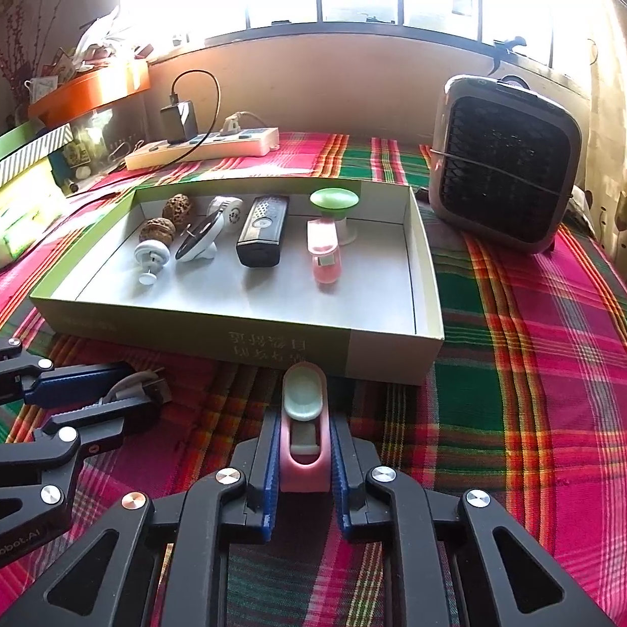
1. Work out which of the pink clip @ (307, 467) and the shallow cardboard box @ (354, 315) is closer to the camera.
The pink clip
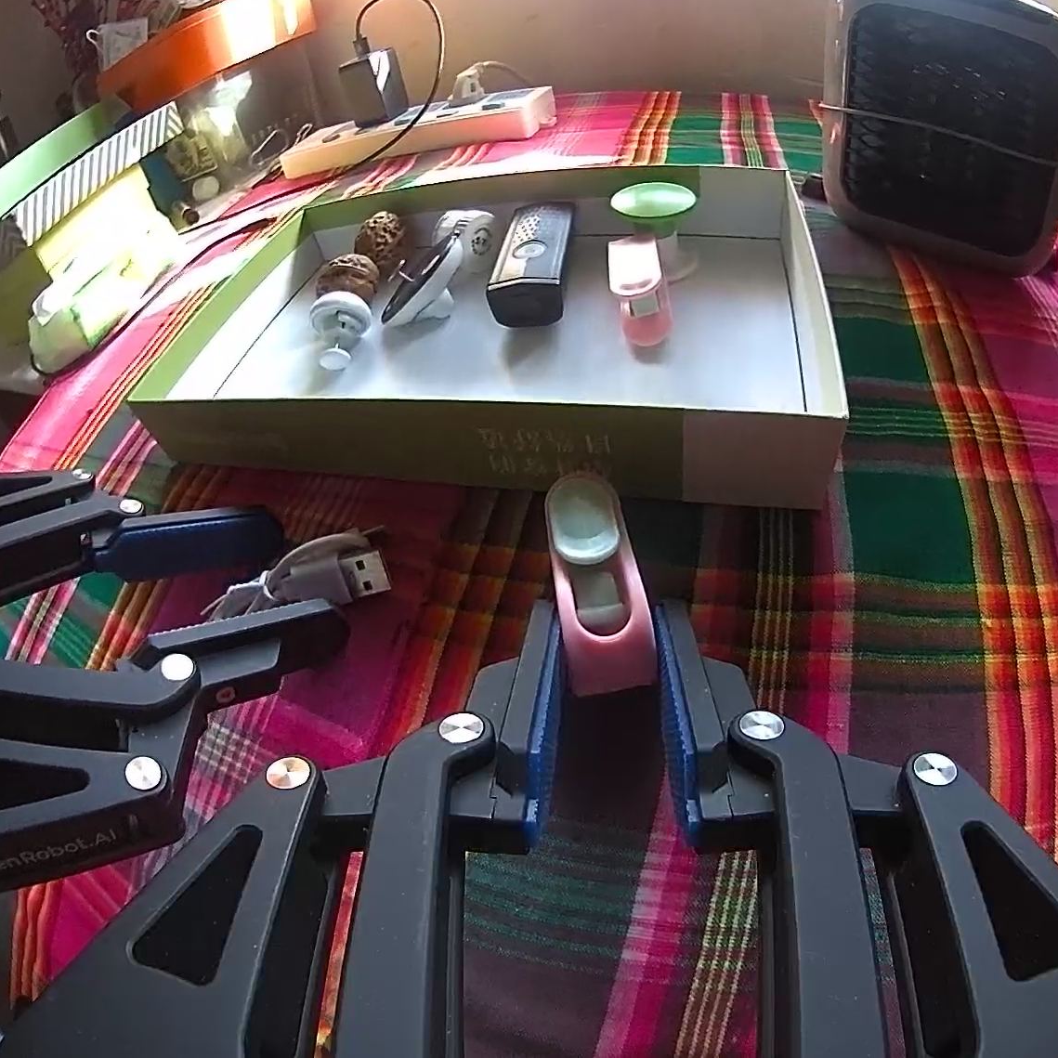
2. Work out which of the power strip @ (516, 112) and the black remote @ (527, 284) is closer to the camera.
The black remote
